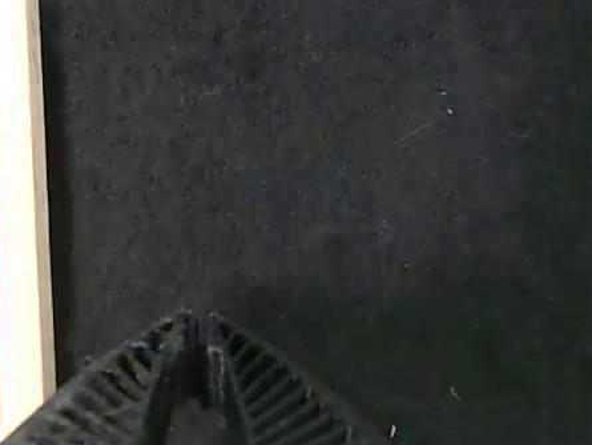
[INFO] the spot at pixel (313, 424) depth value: 0.10 meters
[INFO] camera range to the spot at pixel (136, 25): 0.14 meters
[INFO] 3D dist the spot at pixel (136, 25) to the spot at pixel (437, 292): 0.09 meters
